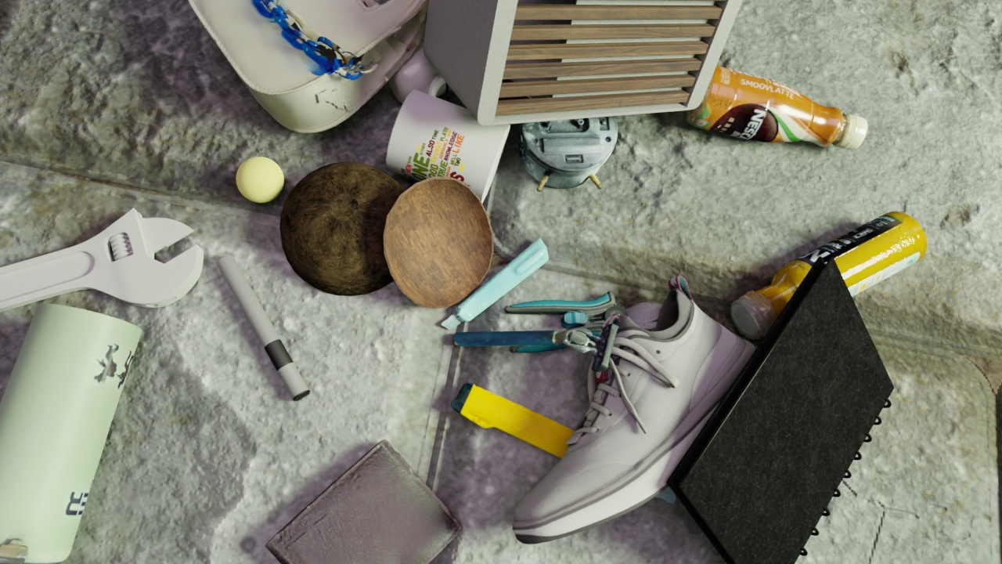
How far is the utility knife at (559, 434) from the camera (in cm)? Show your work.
Opposite edges: (455, 397), (675, 495)
True span parallel to the image plane ~ 20.2 cm
Span in the image = sqrt((675 - 455)**2 + (495 - 397)**2) = 241 px
Focal length ~ 720 px
Depth = focal length * true span / span in the image = 720 * 20.2 / 241 = 60.3 cm
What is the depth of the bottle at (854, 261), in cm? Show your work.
Opposite edges: (733, 323), (922, 228)
True span parallel to the image plane ~ 19.3 cm
Span in the image = sqrt((922 - 733)**2 + (323 - 228)**2) = 212 px
Depth = focal length * true span / span in the image = 720 * 19.3 / 212 = 65.5 cm
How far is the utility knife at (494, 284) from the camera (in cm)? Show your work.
Opposite edges: (444, 328), (546, 247)
True span parallel to the image plane ~ 11.6 cm
Span in the image = sqrt((546 - 444)**2 + (328 - 247)**2) = 130 px
Depth = focal length * true span / span in the image = 720 * 11.6 / 130 = 64.2 cm
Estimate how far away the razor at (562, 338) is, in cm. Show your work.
Opposite edges: (454, 342), (618, 331)
True span parallel to the image plane ~ 13.4 cm
Span in the image = sqrt((618 - 454)**2 + (342 - 331)**2) = 164 px
Depth = focal length * true span / span in the image = 720 * 13.4 / 164 = 58.8 cm
